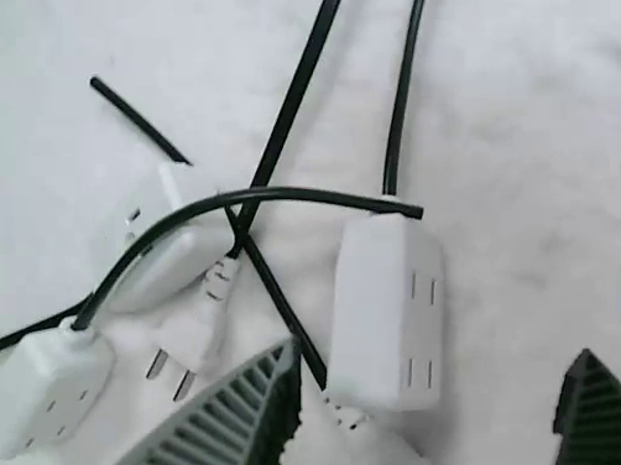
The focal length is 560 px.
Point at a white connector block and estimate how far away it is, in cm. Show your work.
Pixel: (386, 346)
Opposite edges: (382, 410), (395, 214)
Span in pixels = √((395 - 382)² + (410 - 214)²) = 196 px
True span ≈ 5.4 cm
Distance = focal length · true span / span in pixels = 560 · 5.4 / 196 = 15.4 cm
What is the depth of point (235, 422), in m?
0.098
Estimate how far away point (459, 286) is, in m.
0.174
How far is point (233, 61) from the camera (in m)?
0.198
